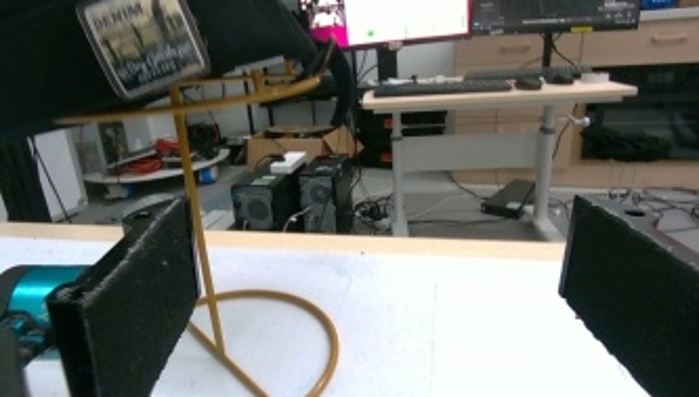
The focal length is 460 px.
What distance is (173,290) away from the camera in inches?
3.45

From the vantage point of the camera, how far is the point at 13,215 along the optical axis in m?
1.291

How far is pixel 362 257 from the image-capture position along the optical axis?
0.436 m

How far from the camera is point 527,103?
1387mm

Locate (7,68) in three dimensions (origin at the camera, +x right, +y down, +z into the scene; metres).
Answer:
(-0.123, -0.047, 0.158)

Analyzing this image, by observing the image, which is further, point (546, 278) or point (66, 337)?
point (546, 278)

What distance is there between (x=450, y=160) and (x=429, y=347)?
1.671 m

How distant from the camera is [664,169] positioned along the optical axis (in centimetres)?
230.6

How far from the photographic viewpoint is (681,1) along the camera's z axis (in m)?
2.123

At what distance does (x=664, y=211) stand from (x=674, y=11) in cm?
89.8

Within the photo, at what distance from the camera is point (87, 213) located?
8.219ft

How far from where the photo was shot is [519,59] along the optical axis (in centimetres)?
234.0

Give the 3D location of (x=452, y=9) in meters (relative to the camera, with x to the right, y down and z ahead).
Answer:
(0.359, -0.662, 1.616)

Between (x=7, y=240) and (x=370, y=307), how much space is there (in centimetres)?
46.7

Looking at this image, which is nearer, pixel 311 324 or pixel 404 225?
pixel 311 324

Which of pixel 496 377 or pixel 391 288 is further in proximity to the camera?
pixel 391 288

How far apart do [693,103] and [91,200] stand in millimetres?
3289

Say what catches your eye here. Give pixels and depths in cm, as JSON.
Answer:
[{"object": "beanie", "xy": [97, 32], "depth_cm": 14.6}]
